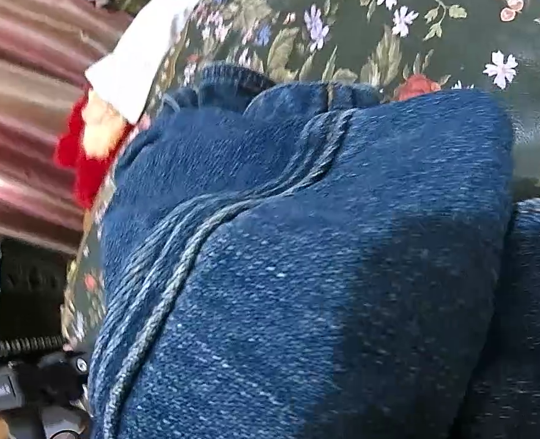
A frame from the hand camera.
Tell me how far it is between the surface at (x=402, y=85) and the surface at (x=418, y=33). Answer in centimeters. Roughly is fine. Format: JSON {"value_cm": 2}
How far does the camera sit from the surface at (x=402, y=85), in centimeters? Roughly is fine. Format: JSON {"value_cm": 13}
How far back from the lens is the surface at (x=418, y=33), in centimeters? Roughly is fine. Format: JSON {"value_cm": 12}
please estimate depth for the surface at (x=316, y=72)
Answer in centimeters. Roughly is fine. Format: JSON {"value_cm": 18}
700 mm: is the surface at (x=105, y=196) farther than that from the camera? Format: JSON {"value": false}
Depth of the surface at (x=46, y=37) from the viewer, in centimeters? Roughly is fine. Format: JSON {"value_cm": 138}
